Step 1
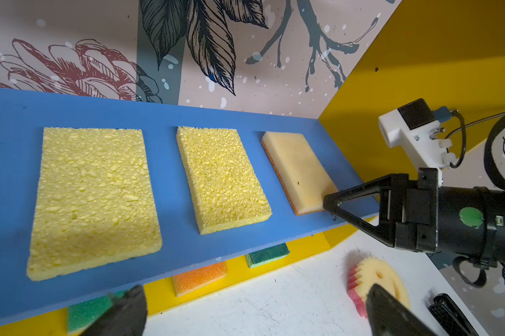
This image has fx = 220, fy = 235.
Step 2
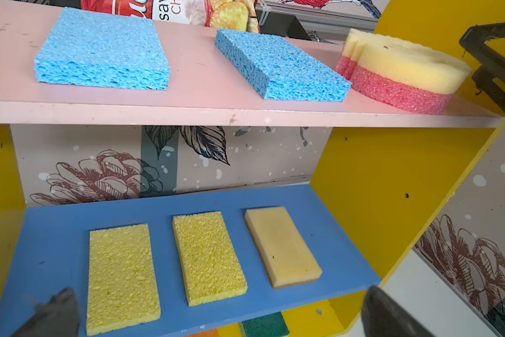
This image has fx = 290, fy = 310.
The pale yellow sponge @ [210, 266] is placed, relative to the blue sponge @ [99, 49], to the right in this shot.
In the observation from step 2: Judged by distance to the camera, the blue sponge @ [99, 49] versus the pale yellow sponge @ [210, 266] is closer.
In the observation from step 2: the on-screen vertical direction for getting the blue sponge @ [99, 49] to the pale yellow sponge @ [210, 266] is down
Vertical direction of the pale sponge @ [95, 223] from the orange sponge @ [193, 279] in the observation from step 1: up
